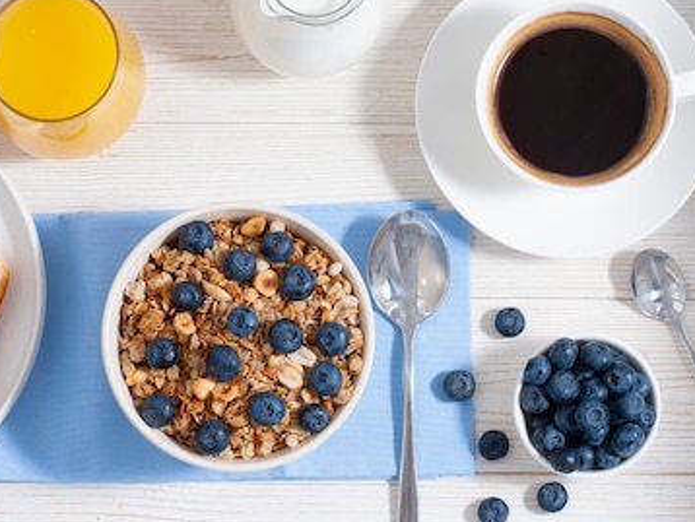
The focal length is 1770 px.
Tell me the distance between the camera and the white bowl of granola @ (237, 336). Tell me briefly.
Roughly 85.5 cm from the viewpoint.
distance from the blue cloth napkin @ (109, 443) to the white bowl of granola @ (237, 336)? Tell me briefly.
They're about 10.1 cm apart.
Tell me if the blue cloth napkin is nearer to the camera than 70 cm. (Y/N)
N.
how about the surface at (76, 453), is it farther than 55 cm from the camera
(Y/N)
Y.
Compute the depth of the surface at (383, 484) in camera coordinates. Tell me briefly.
Its depth is about 91.4 cm.
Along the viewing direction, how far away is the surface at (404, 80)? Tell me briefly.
It's roughly 92.3 cm from the lens.
